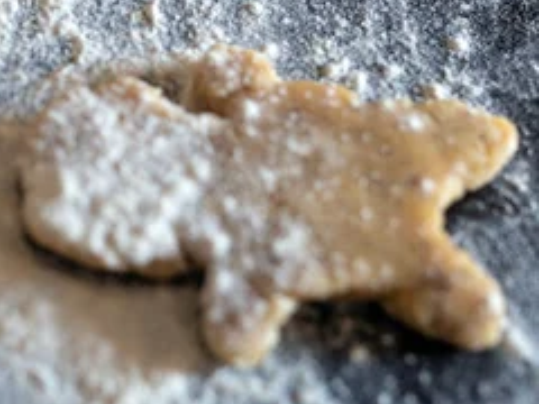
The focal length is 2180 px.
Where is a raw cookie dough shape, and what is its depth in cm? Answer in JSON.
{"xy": [270, 196], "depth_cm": 43.6}
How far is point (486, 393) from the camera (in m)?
0.43
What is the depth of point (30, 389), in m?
0.42
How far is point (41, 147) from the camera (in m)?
0.44
